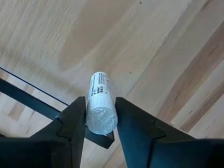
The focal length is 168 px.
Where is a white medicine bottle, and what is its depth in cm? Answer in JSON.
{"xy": [100, 92], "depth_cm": 10.5}
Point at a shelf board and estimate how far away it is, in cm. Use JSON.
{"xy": [41, 28], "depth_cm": 15.7}
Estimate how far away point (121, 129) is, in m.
0.092
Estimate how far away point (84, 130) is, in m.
0.089
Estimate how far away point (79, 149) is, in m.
0.072
